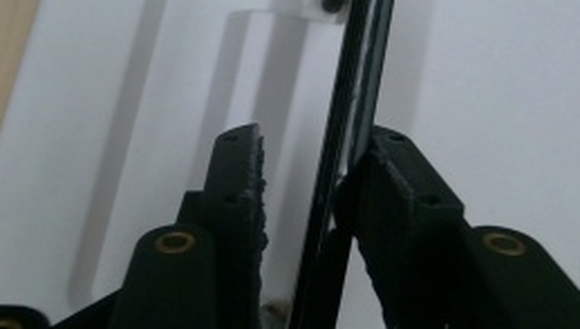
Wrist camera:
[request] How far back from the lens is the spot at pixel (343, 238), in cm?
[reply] 9.4 cm.
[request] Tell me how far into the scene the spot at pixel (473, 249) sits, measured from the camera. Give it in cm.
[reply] 7.1 cm.
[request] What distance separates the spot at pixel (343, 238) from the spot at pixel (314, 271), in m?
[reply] 0.008 m.
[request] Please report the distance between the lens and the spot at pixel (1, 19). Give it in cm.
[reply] 29.2 cm.
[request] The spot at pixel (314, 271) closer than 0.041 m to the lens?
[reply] No.
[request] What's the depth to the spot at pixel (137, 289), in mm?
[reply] 60 mm.
